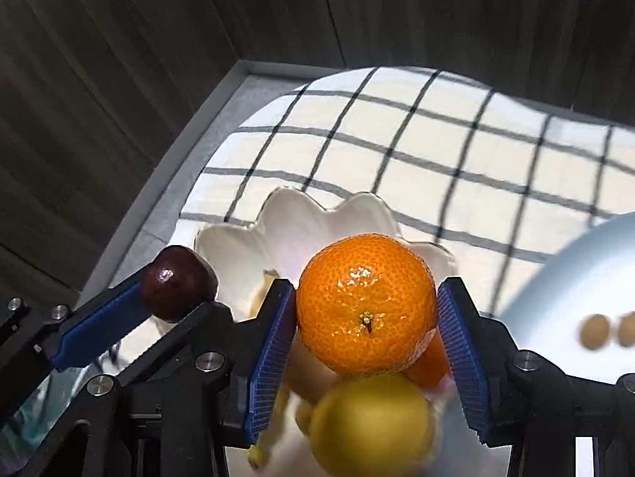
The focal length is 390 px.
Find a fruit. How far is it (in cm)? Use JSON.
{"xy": [365, 291], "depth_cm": 10.6}
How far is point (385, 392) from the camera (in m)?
0.16
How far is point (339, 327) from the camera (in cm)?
10.4
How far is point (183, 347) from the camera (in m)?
0.10
